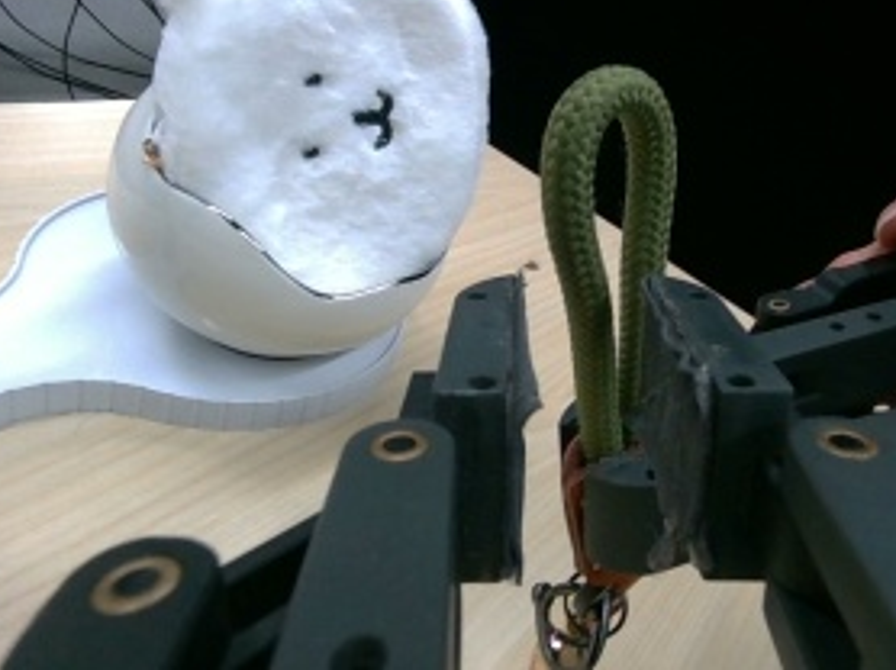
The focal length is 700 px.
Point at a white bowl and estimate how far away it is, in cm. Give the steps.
Pixel: (214, 278)
Edge pixels: (110, 173), (378, 333)
Apparent size = √((378 − 110)² + (333 − 173)²) = 312 px
Real size ≈ 11.3 cm
Depth = focal length × real size / apparent size = 700 × 11.3 / 312 = 25.4 cm
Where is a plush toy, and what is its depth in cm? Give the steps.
Pixel: (317, 98)
Edge pixels: (149, 91), (486, 123)
Apparent size = √((486 − 149)² + (123 − 91)²) = 339 px
Real size ≈ 12.4 cm
Depth = focal length × real size / apparent size = 700 × 12.4 / 339 = 25.6 cm
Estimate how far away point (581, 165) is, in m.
0.093
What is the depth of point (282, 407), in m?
0.280
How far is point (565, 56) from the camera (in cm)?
109.9
